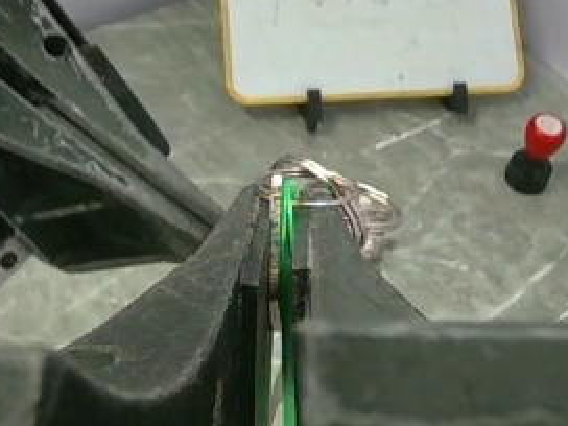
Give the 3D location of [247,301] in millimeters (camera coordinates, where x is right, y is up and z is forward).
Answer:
(-4, -11, 103)

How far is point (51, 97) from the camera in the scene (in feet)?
0.79

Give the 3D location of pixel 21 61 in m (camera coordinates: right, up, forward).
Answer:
(-0.076, 0.044, 0.239)

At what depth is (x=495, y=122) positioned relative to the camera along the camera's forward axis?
80.7 cm

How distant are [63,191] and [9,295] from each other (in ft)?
1.41

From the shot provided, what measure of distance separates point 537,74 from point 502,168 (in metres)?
0.15

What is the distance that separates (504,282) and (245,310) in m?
0.62

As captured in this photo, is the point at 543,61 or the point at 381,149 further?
the point at 543,61

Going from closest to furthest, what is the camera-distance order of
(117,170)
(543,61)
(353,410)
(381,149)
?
(353,410) < (117,170) < (381,149) < (543,61)

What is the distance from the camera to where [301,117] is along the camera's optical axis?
0.79 meters

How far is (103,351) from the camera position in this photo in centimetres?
7.9

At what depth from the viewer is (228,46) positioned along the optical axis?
762 millimetres

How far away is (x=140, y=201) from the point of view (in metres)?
0.23

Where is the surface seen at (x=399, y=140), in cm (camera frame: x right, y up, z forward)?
(11.1, 7.0, 78.3)

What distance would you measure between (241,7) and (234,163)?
0.15 meters

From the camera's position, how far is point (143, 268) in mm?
678

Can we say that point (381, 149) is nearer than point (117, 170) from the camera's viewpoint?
No

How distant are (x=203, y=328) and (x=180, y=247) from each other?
5.98 inches

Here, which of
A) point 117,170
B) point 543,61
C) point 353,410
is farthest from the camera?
point 543,61

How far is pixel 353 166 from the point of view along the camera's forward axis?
759 mm

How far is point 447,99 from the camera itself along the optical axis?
817 mm
